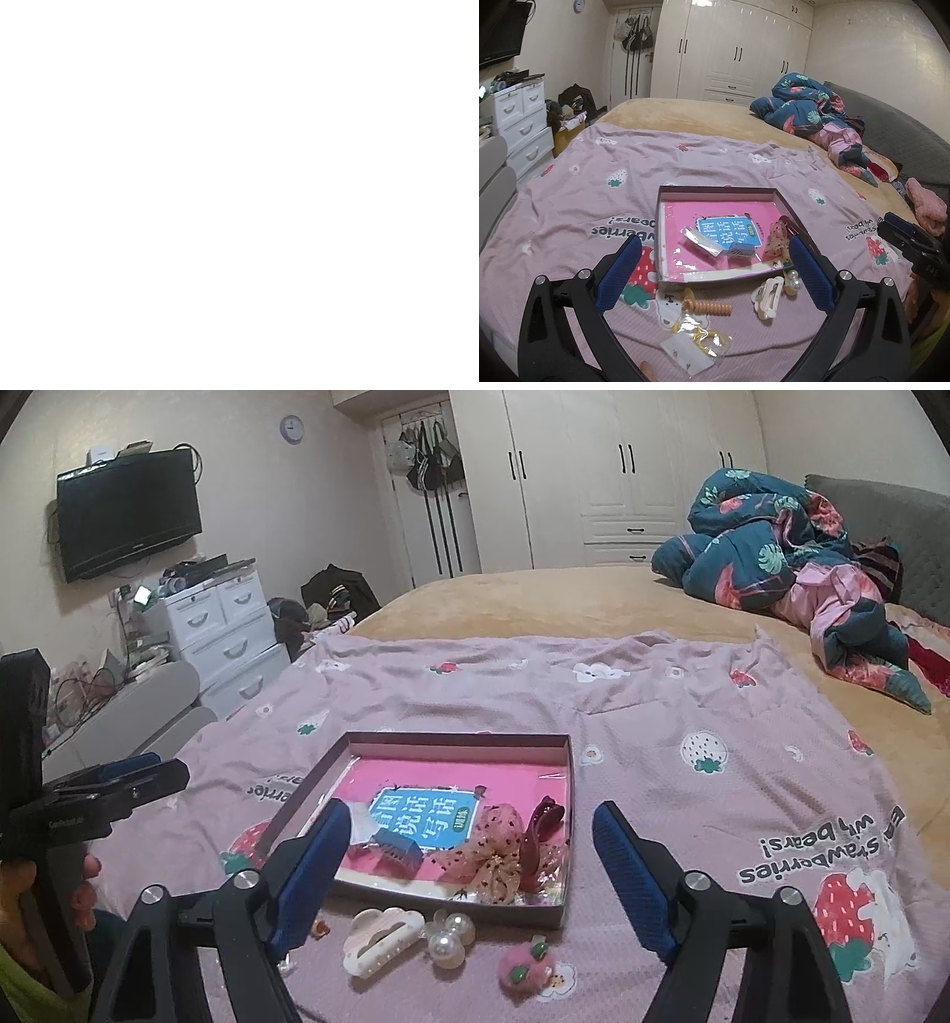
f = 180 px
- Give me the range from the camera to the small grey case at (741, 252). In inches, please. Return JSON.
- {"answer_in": 11.7}
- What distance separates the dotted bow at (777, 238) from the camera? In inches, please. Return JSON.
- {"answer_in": 13.1}
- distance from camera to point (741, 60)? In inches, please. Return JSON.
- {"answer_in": 86.5}
